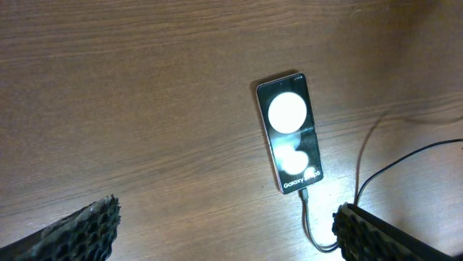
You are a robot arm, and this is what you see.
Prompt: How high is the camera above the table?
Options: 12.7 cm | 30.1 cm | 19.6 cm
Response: 30.1 cm

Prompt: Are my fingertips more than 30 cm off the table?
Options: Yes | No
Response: No

